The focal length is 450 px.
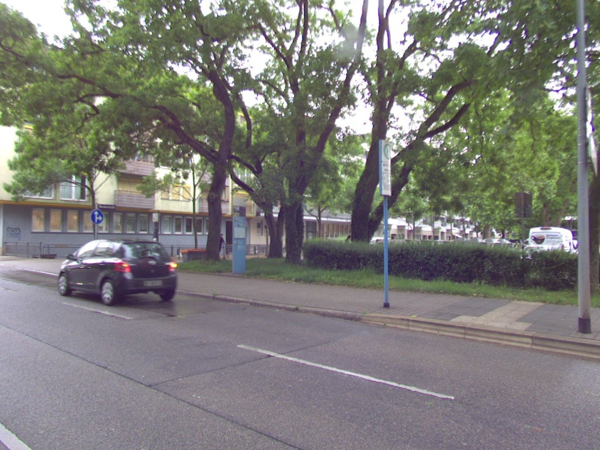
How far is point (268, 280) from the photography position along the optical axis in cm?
1484

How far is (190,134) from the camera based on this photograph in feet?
73.5

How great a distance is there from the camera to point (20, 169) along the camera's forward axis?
84.1 feet

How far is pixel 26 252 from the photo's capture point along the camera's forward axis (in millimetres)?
28485

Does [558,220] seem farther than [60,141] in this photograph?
Yes

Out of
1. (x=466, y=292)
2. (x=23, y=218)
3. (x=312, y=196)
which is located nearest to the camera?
(x=466, y=292)

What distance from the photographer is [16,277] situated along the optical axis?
57.0 feet

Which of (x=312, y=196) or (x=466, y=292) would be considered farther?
(x=312, y=196)

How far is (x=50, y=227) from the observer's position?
34159mm

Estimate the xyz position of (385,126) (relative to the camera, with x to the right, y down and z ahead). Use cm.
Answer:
(382, -425, 2005)

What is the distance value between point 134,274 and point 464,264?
31.5 ft

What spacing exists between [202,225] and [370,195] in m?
28.2

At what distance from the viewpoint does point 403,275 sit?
14.2 meters

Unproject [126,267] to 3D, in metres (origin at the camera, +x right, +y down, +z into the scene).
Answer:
(-3.71, 0.89, 9.44)

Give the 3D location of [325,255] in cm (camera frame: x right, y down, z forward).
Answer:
(96, 116, 1724)

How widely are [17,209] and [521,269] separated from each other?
33.1 m

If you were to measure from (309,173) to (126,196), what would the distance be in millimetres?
24290

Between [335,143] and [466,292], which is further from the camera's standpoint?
[335,143]

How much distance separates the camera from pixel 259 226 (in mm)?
58598

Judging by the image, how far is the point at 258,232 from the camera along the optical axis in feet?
174

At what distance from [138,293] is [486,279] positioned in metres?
9.92

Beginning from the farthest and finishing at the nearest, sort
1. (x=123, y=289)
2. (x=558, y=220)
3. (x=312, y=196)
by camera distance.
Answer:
(x=558, y=220)
(x=312, y=196)
(x=123, y=289)

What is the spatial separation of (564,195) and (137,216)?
46.8 meters
